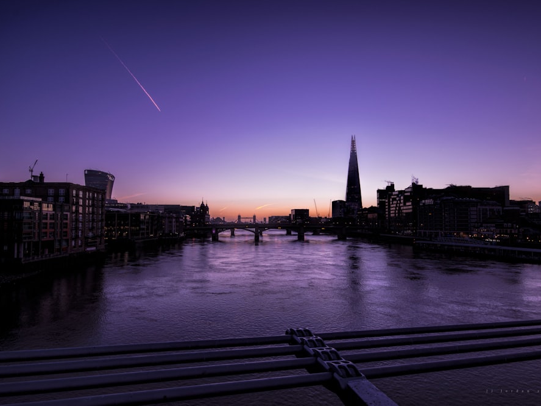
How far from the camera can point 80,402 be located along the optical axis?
559 centimetres

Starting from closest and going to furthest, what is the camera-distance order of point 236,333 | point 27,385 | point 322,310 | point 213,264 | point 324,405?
1. point 27,385
2. point 324,405
3. point 236,333
4. point 322,310
5. point 213,264

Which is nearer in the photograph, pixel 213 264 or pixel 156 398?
pixel 156 398

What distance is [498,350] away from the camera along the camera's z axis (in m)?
24.9

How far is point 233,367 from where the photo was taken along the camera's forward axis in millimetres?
6639

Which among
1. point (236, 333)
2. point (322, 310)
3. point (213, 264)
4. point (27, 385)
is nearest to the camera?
point (27, 385)

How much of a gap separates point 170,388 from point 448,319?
33668mm

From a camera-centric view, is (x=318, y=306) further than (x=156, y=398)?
Yes

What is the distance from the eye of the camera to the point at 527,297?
139 feet

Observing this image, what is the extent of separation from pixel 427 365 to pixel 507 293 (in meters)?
47.9

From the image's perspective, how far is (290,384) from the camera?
6324 mm

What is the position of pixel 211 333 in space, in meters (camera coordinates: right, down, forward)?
(-4.72, 10.44, 27.88)

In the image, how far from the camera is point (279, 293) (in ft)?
146

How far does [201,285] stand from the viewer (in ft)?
165

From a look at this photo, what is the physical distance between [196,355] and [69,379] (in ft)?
8.38

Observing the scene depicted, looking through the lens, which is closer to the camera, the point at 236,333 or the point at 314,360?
the point at 314,360

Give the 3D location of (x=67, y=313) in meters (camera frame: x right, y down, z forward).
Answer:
(-20.37, 11.10, 35.45)

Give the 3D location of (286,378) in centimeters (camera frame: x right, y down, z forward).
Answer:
(29, 322, 641)

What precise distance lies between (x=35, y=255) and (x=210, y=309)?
44.5m

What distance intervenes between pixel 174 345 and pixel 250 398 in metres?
13.4

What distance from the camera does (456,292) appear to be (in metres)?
45.2

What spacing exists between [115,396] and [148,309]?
33.1 meters

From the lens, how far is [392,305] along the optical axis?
127 feet
